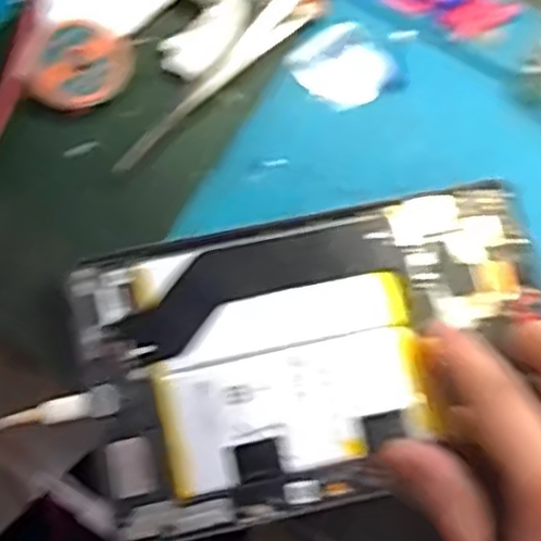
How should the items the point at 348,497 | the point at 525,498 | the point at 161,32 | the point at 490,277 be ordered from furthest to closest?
the point at 161,32 → the point at 490,277 → the point at 348,497 → the point at 525,498

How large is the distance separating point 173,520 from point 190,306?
0.091 metres

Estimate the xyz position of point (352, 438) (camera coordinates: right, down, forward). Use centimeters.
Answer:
(3.5, 7.1, 35.4)

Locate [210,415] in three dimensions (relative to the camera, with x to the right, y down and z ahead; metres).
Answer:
(-0.025, 0.061, 0.353)

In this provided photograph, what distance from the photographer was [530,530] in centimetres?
30.6

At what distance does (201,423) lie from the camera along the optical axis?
0.351 metres

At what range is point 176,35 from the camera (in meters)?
0.419

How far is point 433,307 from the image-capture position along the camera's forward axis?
37.5 cm

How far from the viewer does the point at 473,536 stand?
12.57 inches

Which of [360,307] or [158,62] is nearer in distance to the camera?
[360,307]

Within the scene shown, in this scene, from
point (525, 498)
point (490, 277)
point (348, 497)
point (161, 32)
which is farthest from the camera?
point (161, 32)

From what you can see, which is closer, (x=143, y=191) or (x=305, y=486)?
(x=305, y=486)

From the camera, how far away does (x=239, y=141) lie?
405mm

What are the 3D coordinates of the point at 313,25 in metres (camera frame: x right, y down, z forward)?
(0.021, -0.121, 0.423)

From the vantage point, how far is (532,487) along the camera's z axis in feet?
1.005

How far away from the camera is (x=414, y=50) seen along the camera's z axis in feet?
1.390

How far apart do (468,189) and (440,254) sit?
0.116ft

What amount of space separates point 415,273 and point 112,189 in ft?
0.493

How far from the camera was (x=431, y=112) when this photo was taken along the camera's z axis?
1.353 ft

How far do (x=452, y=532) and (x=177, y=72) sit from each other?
248 millimetres

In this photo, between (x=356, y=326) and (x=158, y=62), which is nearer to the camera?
(x=356, y=326)

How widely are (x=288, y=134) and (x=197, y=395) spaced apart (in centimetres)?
13.5

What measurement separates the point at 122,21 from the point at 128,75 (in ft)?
0.109
